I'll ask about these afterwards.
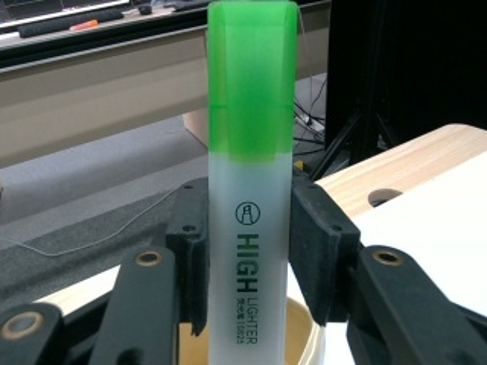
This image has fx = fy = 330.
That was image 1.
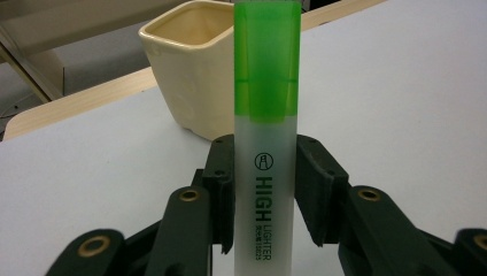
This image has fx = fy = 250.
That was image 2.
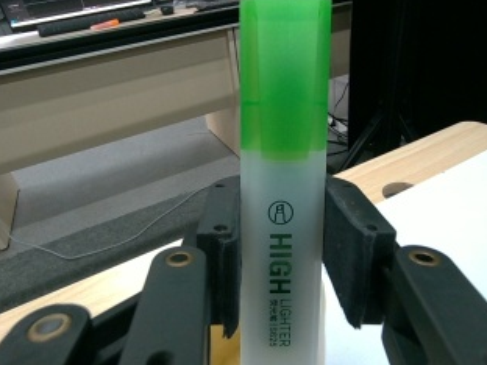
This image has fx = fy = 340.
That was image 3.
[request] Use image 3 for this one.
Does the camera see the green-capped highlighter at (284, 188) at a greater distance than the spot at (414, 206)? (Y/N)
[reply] N
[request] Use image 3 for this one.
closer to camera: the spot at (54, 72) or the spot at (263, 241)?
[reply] the spot at (263, 241)
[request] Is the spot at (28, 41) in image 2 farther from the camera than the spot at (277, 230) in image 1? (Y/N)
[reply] Y
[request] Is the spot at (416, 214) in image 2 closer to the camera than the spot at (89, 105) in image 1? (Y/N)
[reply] Y
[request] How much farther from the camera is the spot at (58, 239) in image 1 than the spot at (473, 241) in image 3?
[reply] 112.0cm
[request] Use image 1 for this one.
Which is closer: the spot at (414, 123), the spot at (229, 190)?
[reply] the spot at (229, 190)
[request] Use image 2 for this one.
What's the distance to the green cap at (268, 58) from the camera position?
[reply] approximately 8.0cm
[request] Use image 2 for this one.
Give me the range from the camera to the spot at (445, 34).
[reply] approximately 36.7cm
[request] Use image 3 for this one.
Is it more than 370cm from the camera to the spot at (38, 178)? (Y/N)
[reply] N
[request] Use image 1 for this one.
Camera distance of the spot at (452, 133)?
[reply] approximately 54.6cm
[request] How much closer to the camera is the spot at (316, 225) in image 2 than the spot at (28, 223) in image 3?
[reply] 160.4cm
